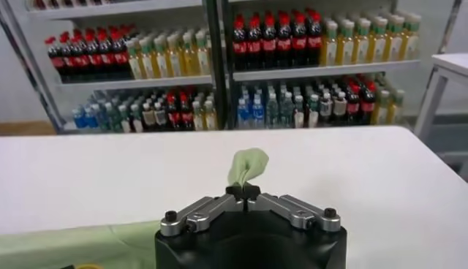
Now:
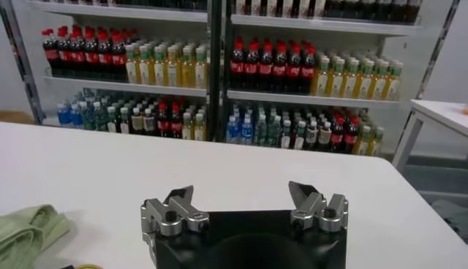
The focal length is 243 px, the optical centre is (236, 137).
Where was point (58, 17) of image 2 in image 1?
[58, 23]
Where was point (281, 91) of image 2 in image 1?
[289, 66]
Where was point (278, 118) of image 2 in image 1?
[289, 94]
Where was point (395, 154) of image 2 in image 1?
[419, 116]
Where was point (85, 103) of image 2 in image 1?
[97, 105]
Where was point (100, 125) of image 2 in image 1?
[114, 125]
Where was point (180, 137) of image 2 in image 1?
[192, 126]
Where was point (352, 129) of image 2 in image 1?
[369, 95]
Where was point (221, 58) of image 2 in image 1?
[222, 40]
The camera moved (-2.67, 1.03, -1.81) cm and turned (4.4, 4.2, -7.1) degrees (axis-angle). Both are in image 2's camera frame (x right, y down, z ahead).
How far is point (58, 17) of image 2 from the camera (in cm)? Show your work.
In image 1: (58, 23)
Lens distortion: small
Without the rotation = (58, 23) rotated by (-4.4, -4.2, 7.1) degrees = (51, 17)
Parallax in x = 51 - 58 = -7 px, too small to triangulate
Depth ≈ 155.0 cm
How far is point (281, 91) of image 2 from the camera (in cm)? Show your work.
In image 1: (289, 66)
Lens distortion: small
Without the rotation = (289, 66) rotated by (-4.4, -4.2, 7.1) degrees = (277, 92)
Parallax in x = 277 - 281 = -4 px, too small to triangulate
Depth ≈ 125.5 cm
